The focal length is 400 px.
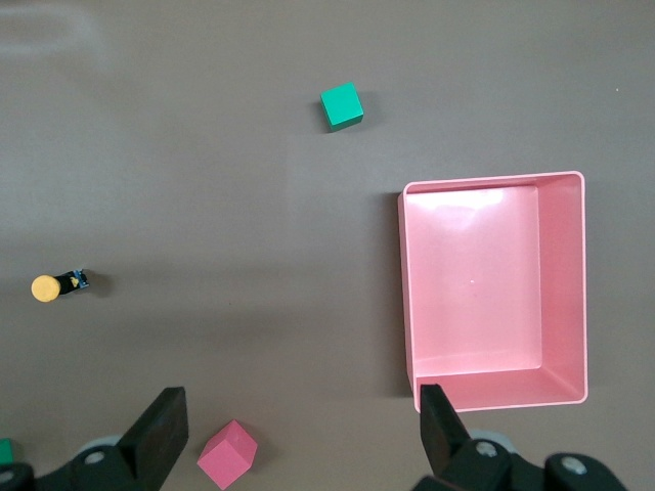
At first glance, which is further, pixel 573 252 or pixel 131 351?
pixel 131 351

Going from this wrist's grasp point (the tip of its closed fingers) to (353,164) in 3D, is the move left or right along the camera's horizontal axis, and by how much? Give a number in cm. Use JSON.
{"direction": "right", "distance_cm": 4.8}

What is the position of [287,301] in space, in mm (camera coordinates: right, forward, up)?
(-70, 641, -88)

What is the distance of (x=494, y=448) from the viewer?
0.102 meters

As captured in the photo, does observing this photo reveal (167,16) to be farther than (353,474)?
No

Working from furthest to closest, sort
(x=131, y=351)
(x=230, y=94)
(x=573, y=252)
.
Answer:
(x=131, y=351) → (x=230, y=94) → (x=573, y=252)

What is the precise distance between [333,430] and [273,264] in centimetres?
29.6

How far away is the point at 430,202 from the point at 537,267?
0.205m

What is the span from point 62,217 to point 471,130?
663 mm

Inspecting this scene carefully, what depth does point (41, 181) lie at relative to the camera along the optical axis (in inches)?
24.66

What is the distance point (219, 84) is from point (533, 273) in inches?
22.84

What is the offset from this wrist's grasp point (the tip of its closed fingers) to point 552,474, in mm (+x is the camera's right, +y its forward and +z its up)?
(64, -70, 5)

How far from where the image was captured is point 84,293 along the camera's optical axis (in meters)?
0.643

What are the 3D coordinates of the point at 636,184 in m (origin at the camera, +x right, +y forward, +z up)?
(0.482, 0.618, 0.099)

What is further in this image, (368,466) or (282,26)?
(368,466)

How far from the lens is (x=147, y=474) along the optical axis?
11.7 centimetres

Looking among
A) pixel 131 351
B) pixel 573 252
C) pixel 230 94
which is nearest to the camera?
pixel 573 252

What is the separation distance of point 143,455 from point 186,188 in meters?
0.560

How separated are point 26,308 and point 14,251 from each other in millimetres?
96

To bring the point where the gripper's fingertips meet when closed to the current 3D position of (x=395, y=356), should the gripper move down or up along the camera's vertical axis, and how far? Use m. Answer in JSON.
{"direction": "down", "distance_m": 0.120}

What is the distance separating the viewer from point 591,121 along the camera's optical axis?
61.0 centimetres

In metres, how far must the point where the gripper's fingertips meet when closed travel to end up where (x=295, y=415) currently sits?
0.545

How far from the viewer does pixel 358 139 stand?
0.616 m

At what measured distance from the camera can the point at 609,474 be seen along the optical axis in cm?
9.4

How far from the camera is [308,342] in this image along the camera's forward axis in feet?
2.124

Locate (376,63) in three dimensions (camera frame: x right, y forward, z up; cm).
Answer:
(7.1, 60.5, 28.1)

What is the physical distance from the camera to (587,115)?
60.9 centimetres
